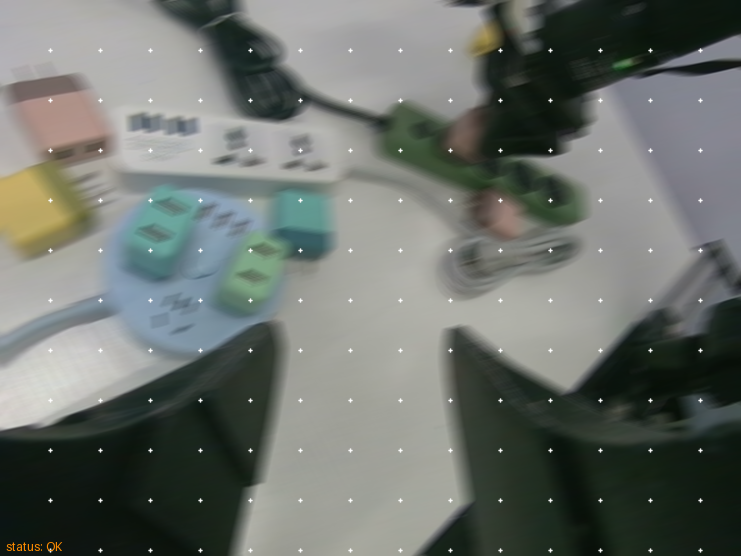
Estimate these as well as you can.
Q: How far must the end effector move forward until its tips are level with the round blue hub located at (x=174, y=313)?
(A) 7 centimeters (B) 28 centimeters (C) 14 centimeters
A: (A)
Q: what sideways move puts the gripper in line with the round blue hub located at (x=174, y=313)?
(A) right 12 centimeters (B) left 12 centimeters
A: (B)
